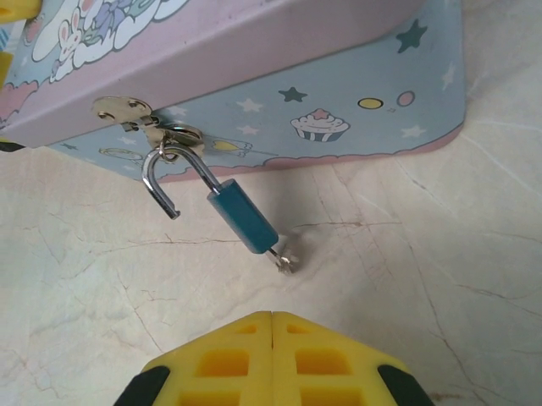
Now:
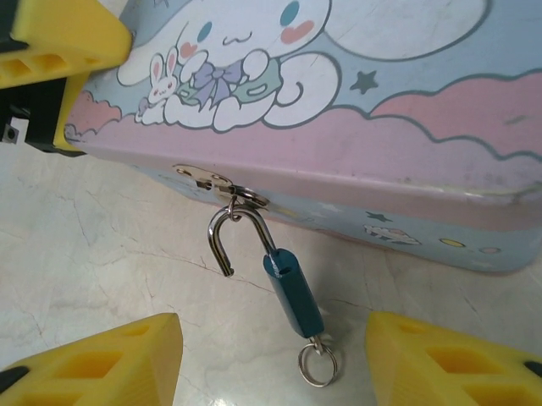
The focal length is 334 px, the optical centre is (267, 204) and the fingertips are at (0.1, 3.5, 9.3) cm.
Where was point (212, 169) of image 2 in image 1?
[124, 91]
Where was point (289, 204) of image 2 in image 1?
[217, 125]
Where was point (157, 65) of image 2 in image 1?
[64, 30]
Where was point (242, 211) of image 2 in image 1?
[174, 148]
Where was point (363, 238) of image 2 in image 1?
[306, 154]
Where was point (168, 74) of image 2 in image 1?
[73, 31]
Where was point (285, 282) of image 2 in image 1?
[225, 200]
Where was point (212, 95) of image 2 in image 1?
[110, 25]
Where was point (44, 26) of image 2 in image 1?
out of view
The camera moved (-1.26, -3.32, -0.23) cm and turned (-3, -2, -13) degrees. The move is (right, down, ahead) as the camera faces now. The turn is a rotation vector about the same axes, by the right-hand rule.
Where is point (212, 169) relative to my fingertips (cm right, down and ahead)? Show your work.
Match in image 1: (124, 91)
Lens distortion: small
With the camera's turn undone = (124, 91) rotated by (3, 2, 13) degrees = (166, 44)
Shift in y = 44 − 169 = -125 px
Pixels from centre = 44 − 204 = -160 px
Depth = (focal length × move down − pixels from centre × move ahead) ÷ shift = (334 × (-3.32) − (-160) × (-0.23)) ÷ (-125) = (-1108.88 − 36.8) ÷ (-125) = -1145.68 ÷ (-125) = 9.2 cm
Right of the camera = (x − centre x) × depth ÷ focal length = (212 − 267) × 9.2 ÷ 334 = -1.5 cm
Down from the camera = (y − centre y) × depth ÷ focal length = (169 − 204) × 9.2 ÷ 334 = -1.0 cm
From the fingertips = (right, down, depth) − fingertips = (-1.5, -1.0, 9.2) − (0.1, 3.5, 9.3) = (-1.6, -4.5, -0.1) cm
Between the fingers? no
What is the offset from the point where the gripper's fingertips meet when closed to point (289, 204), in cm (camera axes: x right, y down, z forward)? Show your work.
Match in image 1: (217, 125)
Lens distortion: small
With the camera's turn undone = (217, 125) rotated by (3, 2, 13) degrees = (249, 99)
Shift in y = 99 − 204 = -105 px
Pixels from centre = 99 − 204 = -105 px
Depth = (focal length × move down − pixels from centre × move ahead) ÷ shift = (334 × (-3.32) − (-105) × (-0.23)) ÷ (-105) = (-1108.88 − 24.15) ÷ (-105) = -1133.03 ÷ (-105) = 10.8 cm
Right of the camera = (x − centre x) × depth ÷ focal length = (289 − 267) × 10.8 ÷ 334 = 0.7 cm
Down from the camera = (y − centre y) × depth ÷ focal length = (204 − 204) × 10.8 ÷ 334 = 0.0 cm
From the fingertips = (right, down, depth) − fingertips = (0.7, 0.0, 10.8) − (0.1, 3.5, 9.3) = (0.6, -3.5, 1.5) cm
Between the fingers? no
